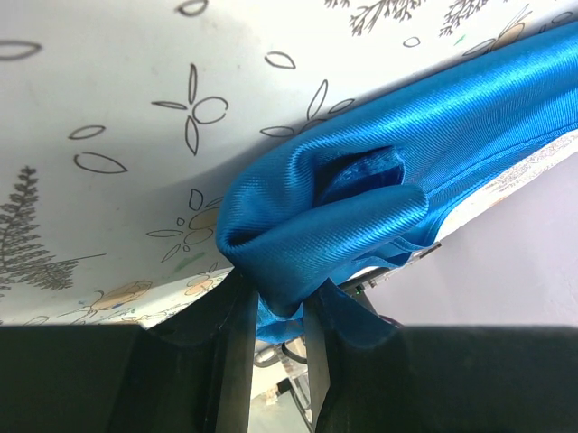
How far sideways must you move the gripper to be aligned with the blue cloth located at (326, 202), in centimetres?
1.4 centimetres right.
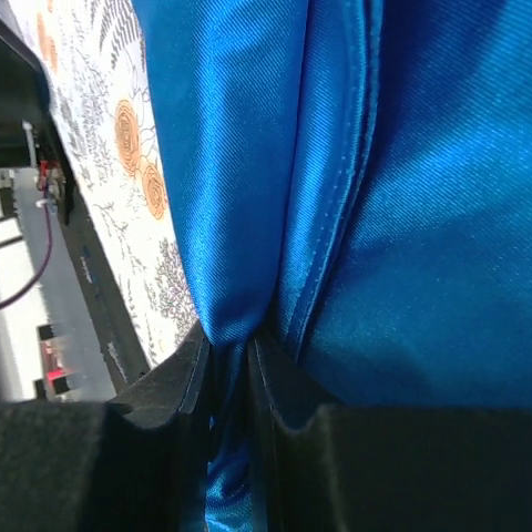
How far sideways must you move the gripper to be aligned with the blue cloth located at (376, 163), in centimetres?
3.2 centimetres right.
